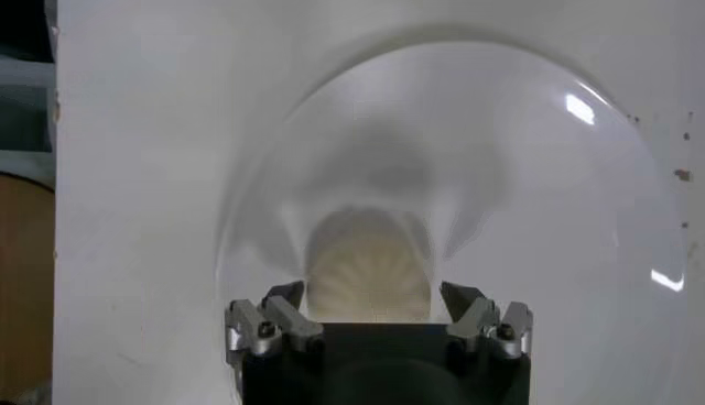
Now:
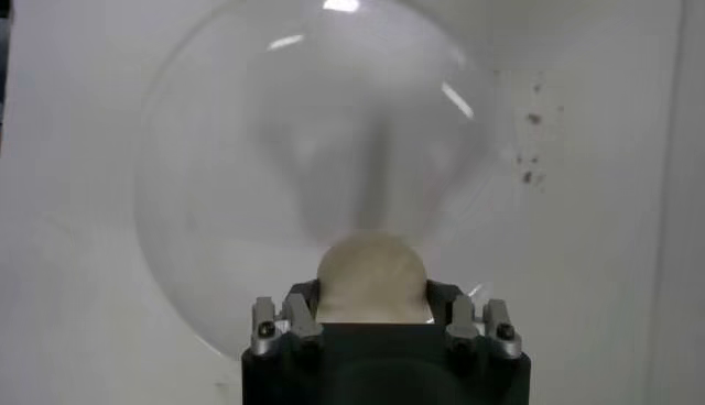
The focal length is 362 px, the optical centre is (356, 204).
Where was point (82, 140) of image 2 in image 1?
[150, 251]
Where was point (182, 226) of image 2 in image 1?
hidden
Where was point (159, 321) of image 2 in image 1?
out of view
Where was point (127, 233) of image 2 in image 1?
[211, 358]
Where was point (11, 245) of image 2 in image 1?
[78, 385]
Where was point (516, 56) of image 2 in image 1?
[660, 100]
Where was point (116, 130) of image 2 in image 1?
[189, 235]
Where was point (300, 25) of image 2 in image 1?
[409, 91]
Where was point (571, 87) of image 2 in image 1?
out of view
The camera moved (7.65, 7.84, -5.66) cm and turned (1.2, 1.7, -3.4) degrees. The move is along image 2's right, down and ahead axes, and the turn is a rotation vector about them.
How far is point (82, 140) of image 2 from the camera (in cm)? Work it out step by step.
Match in image 1: (150, 251)
Lens distortion: small
Corrected for the turn = (150, 251) rotated by (-1.2, -1.7, 3.4) degrees = (132, 247)
Disparity in y = 247 - 140 = 107 px
Pixels from centre = 247 - 204 = 43 px
Depth = (focal length * move down - pixels from centre * move ahead) / disparity = (362 * 7.84 - 43 * (-5.66)) / 107 = (2838.08 - (-243.38)) / 107 = 3081.46 / 107 = 28.8 cm
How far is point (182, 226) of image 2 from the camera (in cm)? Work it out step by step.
Match in image 1: hidden, so can't triangulate
Depth by eye ~ 28.3 cm
